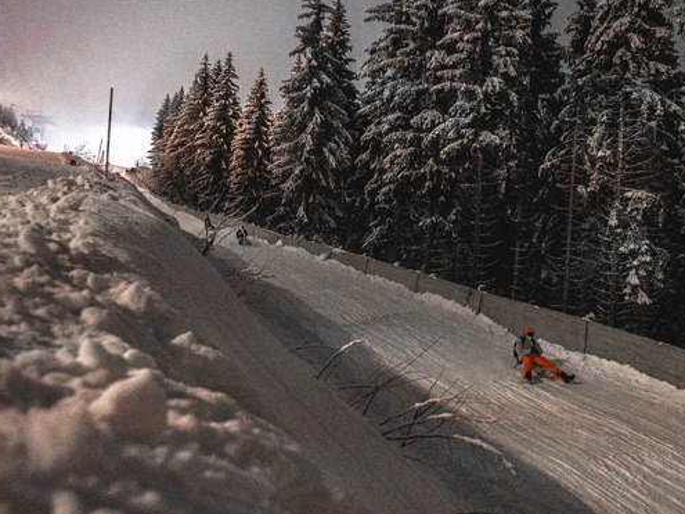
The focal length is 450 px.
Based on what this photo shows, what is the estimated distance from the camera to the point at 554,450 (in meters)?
6.91

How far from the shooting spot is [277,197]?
125 feet

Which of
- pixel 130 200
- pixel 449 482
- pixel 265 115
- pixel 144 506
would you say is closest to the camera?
pixel 144 506

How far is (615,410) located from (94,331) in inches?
404

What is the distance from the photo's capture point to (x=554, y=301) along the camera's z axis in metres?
28.5

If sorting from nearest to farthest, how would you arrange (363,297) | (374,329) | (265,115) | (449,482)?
(449,482) < (374,329) < (363,297) < (265,115)

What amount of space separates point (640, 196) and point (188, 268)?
20855mm

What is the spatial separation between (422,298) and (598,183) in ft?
35.8

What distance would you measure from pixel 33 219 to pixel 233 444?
2.10 metres

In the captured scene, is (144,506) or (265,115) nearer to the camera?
(144,506)

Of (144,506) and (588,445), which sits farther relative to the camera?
(588,445)

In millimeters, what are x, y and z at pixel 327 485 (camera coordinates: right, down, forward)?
(-42, 824, 1665)

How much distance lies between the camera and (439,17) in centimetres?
2555

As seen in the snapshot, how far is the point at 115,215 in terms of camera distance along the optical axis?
12.3 feet

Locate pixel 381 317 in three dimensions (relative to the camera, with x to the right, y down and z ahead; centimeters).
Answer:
(138, 201, 1493)

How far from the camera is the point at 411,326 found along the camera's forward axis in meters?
14.5

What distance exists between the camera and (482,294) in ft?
53.7

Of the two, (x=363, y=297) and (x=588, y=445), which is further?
(x=363, y=297)

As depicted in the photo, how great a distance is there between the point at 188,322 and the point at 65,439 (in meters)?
1.13

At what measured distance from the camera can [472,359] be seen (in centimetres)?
1176

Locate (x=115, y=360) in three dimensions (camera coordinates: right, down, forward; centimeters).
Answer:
(-77, 36, 174)

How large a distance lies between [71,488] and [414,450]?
5102 millimetres

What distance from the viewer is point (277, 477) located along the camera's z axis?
1.60 meters
